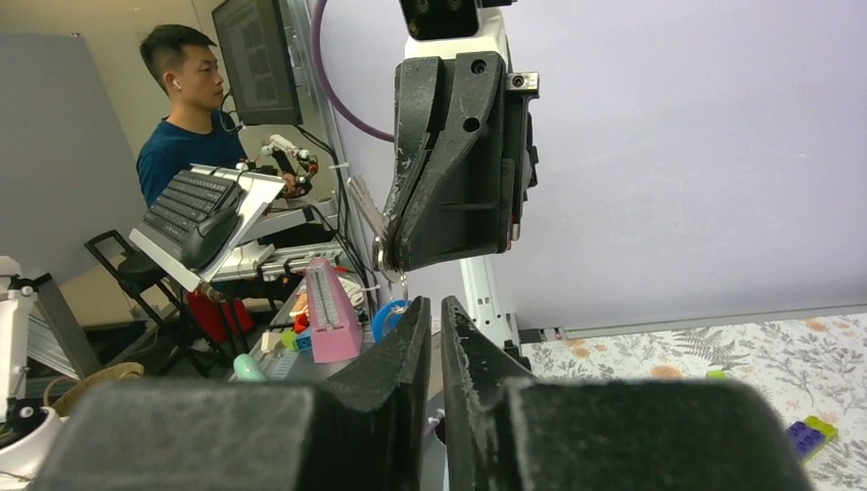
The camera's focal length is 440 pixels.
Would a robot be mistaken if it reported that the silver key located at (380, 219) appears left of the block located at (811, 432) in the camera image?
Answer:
no
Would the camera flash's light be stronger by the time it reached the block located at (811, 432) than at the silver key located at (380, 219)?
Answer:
yes
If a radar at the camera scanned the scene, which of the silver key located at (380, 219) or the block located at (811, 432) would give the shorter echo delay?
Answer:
the block
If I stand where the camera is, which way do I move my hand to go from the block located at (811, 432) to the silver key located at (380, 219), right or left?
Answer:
left
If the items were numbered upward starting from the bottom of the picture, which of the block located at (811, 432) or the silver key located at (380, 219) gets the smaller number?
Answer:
the block
